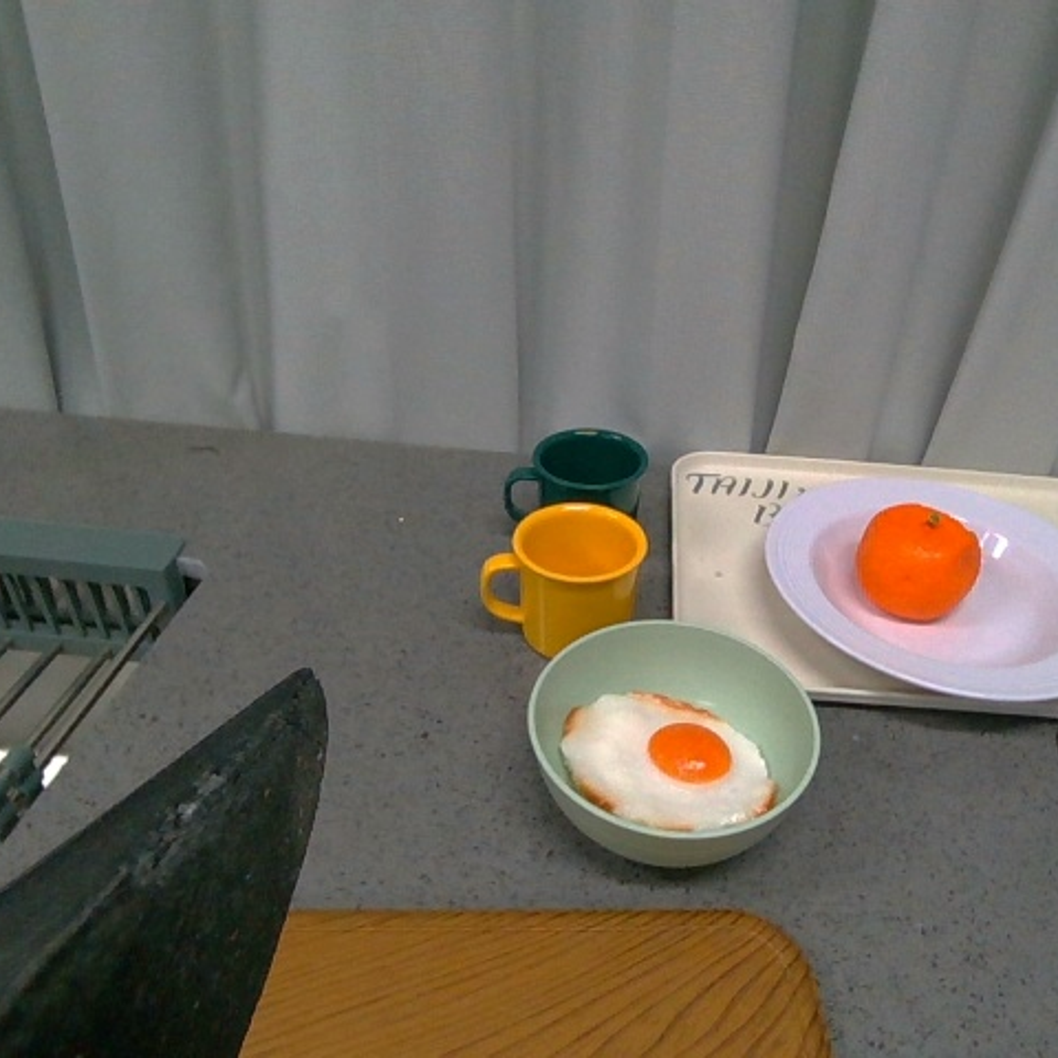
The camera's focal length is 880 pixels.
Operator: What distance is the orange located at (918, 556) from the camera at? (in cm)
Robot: 53.3 cm
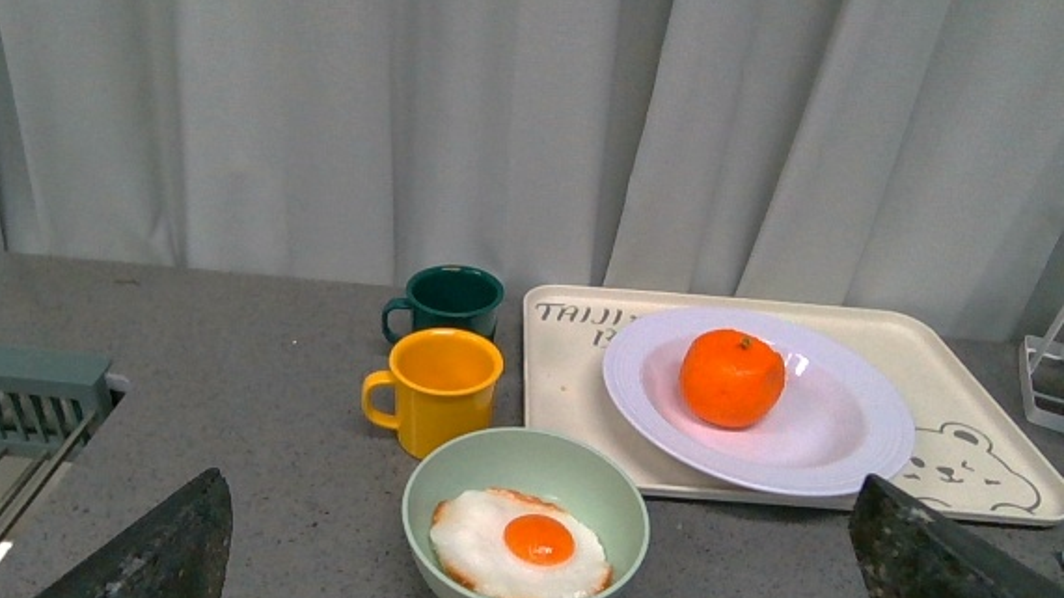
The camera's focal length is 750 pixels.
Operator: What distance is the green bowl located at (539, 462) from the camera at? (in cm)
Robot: 46.6 cm
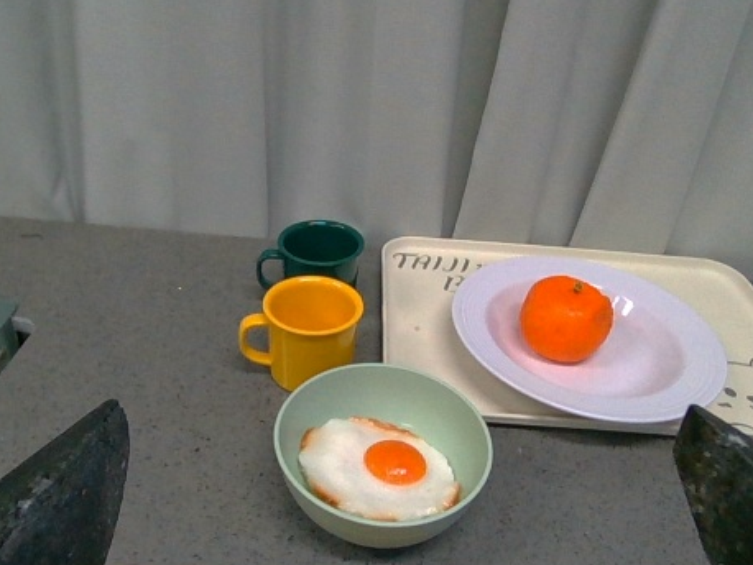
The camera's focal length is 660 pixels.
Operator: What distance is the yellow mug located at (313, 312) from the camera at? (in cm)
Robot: 54.2 cm
